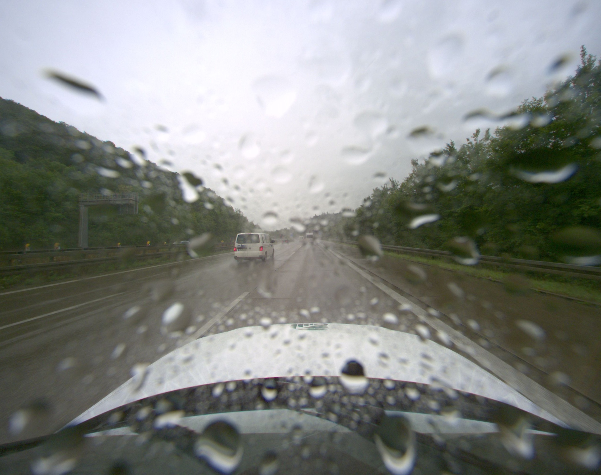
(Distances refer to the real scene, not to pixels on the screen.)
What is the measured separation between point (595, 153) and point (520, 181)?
279cm

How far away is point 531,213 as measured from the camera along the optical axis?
11.0 m

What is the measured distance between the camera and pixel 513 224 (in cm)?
1208

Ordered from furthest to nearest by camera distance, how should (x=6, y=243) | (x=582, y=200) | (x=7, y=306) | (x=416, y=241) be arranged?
(x=6, y=243) > (x=416, y=241) > (x=582, y=200) > (x=7, y=306)

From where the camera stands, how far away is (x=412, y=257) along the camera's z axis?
45.5 ft

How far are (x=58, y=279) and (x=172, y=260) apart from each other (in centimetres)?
769

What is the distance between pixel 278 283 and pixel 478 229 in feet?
45.9

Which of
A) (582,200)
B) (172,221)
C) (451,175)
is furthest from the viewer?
(172,221)

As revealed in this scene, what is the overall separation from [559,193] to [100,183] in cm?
8900

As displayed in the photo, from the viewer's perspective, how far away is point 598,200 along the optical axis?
27.0 ft

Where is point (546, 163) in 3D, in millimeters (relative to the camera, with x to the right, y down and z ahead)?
(11395, -3360, 10374)

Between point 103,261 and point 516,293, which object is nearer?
point 516,293

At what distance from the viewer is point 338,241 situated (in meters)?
54.5

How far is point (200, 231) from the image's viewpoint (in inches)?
3004

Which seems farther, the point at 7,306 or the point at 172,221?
the point at 172,221

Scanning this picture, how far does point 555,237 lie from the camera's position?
991cm

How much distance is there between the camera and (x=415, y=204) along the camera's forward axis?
22.8 m

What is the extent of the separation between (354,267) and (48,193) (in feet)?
149

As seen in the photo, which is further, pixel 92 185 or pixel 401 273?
pixel 92 185

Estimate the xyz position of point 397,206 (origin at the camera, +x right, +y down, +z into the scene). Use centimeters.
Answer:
(1174, -367, 2756)

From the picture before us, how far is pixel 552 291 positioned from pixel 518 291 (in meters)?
0.62

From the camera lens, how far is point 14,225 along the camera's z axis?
95.3ft

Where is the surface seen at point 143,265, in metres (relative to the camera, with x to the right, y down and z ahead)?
(-9.51, 1.66, 14.24)
